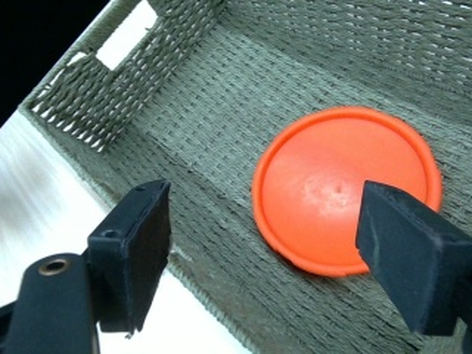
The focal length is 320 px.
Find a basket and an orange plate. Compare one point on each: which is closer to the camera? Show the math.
Basket: pixel (241, 64), depth ≈ 37.8 cm
Orange plate: pixel (348, 145), depth ≈ 28.2 cm
Comparison: 28.2 < 37.8
Closer: orange plate
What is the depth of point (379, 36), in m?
0.283
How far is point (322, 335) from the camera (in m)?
0.248
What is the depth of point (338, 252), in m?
0.250
